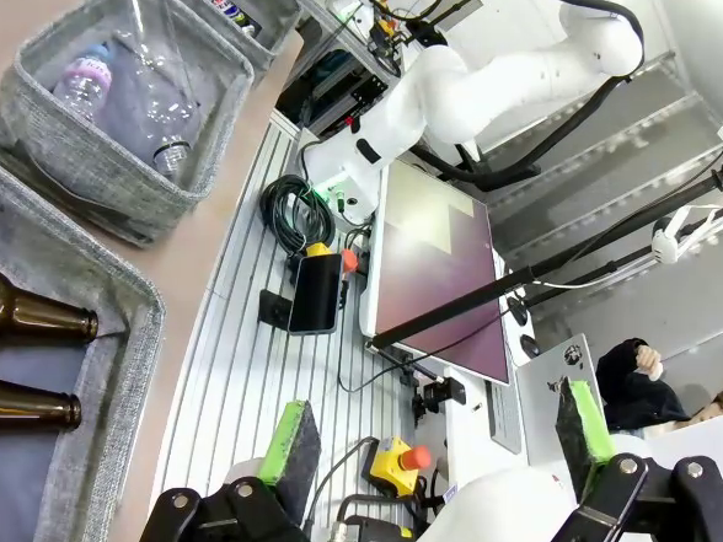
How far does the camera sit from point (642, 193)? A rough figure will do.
Approx. 2.59 m

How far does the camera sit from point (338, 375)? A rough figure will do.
Approx. 0.76 m

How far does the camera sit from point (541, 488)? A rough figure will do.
Approx. 0.30 m

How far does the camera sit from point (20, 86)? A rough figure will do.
Approx. 0.25 m

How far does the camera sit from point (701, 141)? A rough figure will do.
Approx. 2.35 m

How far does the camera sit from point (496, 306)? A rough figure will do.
Approx. 1.05 m

